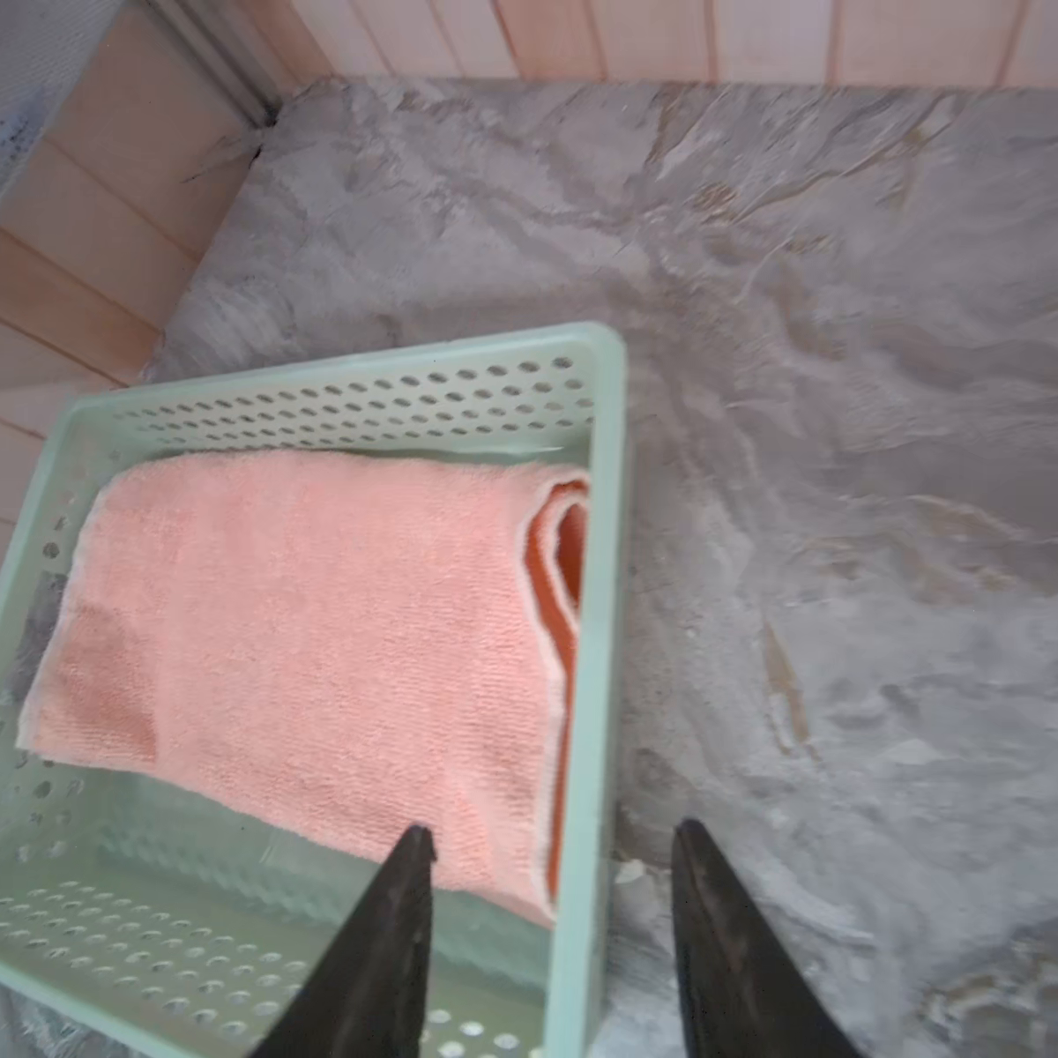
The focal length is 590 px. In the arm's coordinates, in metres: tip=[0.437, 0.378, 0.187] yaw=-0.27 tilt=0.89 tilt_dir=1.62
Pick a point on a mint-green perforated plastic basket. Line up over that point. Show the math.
Mint-green perforated plastic basket: at (154, 912)
Going straight down, the gripper lands at: (702, 796)
Gap right in the picture ≈ -0.266 m
Gap up in the picture ≈ -0.050 m
Picture right, in the arm's axes = (cos(yaw), sin(yaw)) = (cos(-0.27), sin(-0.27)) = (0.964, -0.267)
Picture up, in the arm's axes = (-sin(yaw), cos(yaw)) = (0.267, 0.964)
Move = gap right × picture right + gap up × picture up = -0.266 × (0.964, -0.267) + (-0.050) × (0.267, 0.964) = (-0.270, 0.023) m
Goal = tip + move = (0.437, 0.378) + (-0.270, 0.023) = (0.167, 0.401) m
Distance to move = √((-0.270)² + 0.023²) = 0.271 m
Already lined up (within 0.02 m)? 0.271 ≥ 0.02, so no
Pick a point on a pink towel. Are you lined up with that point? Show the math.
Pink towel: at (313, 648)
Going straight down, the gripper lands at: (702, 796)
Gap right in the picture ≈ -0.188 m
Gap up in the picture ≈ 0.065 m
Picture right, in the arm's axes = (cos(yaw), sin(yaw)) = (cos(-0.27), sin(-0.27)) = (0.964, -0.267)
Picture up, in the arm's axes = (-sin(yaw), cos(yaw)) = (0.267, 0.964)
Move = gap right × picture right + gap up × picture up = -0.188 × (0.964, -0.267) + 0.065 × (0.267, 0.964) = (-0.164, 0.113) m
Goal = tip + move = (0.437, 0.378) + (-0.164, 0.113) = (0.273, 0.491) m
Distance to move = √((-0.164)² + 0.113²) = 0.199 m
Lined up (within 0.02 m)? 0.199 ≥ 0.02, so no
